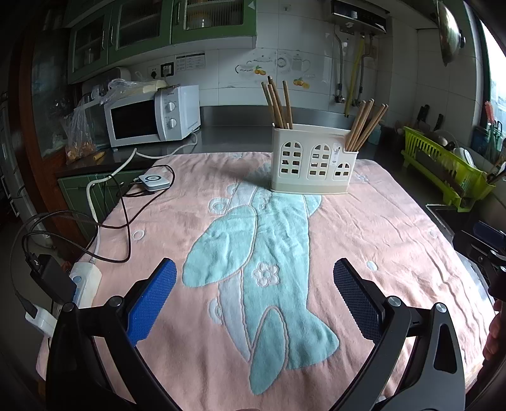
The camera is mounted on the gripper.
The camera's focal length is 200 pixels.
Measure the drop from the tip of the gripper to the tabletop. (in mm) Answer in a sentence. The drop is 126 mm.
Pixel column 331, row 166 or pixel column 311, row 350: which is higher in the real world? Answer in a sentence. It's pixel column 331, row 166.
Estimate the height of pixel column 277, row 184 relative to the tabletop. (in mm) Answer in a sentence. It's 16 mm up.
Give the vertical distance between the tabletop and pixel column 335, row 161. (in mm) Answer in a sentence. Its height is 83 mm.
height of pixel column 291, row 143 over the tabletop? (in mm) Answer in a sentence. Its height is 114 mm.
